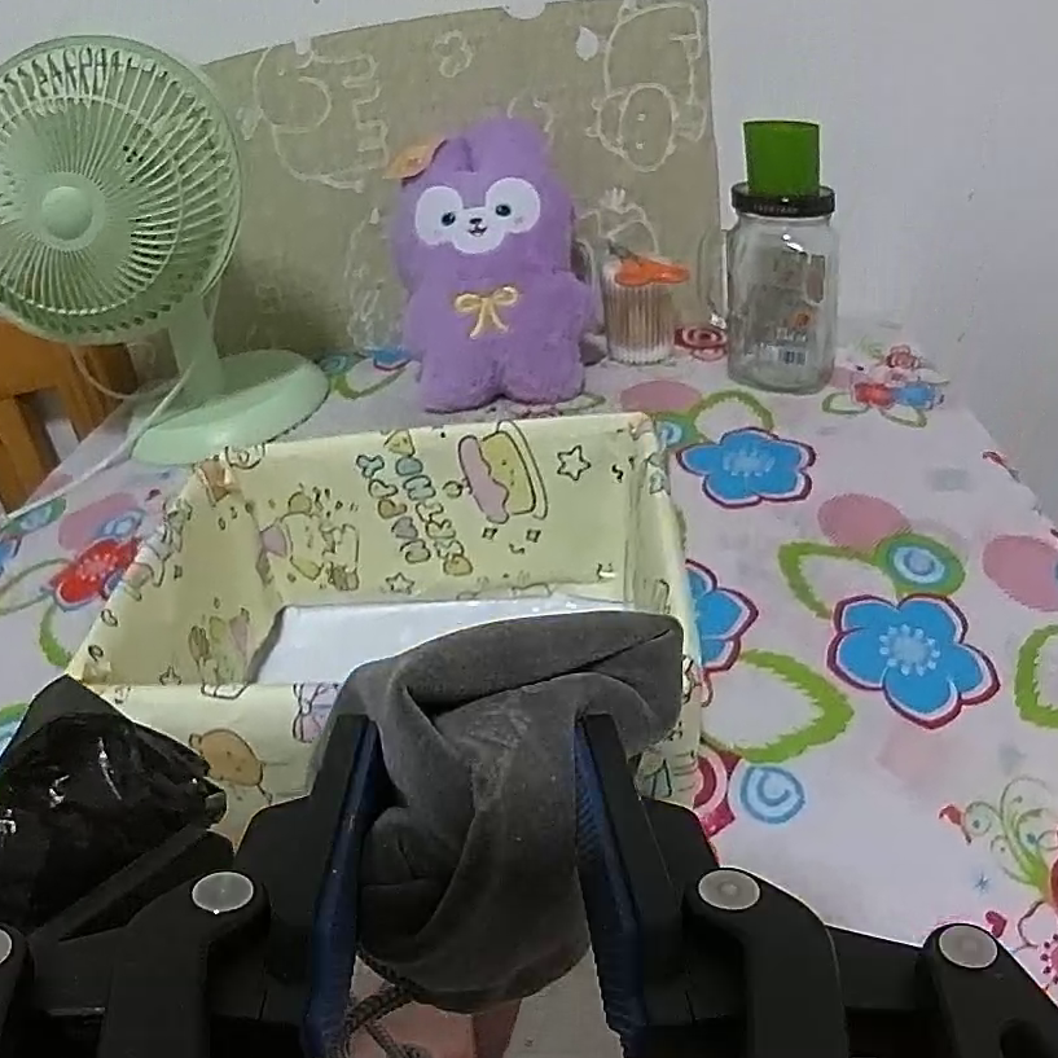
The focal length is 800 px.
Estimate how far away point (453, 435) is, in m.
0.330
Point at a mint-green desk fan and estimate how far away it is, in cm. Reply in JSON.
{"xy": [92, 161], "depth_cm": 40.3}
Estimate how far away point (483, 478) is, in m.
0.335
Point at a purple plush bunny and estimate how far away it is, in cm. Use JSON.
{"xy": [481, 232], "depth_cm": 53.0}
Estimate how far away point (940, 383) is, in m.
0.510
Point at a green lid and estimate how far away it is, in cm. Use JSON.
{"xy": [784, 149], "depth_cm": 43.9}
